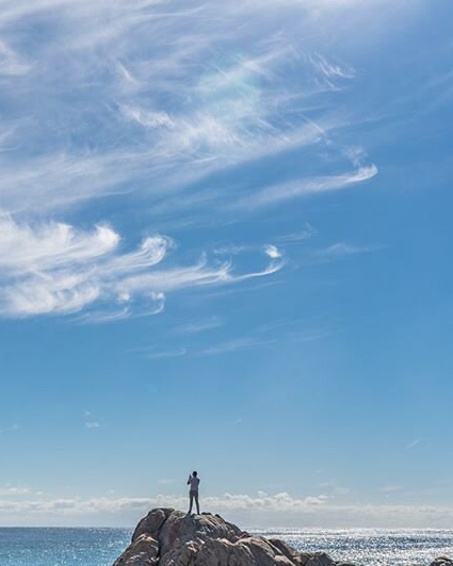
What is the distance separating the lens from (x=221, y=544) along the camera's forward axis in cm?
3638

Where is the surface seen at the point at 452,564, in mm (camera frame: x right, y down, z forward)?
(10467, 13094, 37086)

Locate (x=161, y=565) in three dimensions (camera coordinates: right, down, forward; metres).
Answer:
(-2.97, 12.97, 35.93)

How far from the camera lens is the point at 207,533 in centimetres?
3727

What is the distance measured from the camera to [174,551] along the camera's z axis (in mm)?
36183

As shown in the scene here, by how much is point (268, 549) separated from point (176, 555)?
5.07 metres

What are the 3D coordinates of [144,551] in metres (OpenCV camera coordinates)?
(-3.84, 12.64, 36.81)

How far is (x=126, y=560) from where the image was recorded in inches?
1449

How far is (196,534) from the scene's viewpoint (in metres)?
37.0

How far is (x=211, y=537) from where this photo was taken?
121 feet

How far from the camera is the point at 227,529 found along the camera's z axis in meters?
38.3

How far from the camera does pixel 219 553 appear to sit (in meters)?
35.8

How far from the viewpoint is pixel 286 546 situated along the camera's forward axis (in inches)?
1627
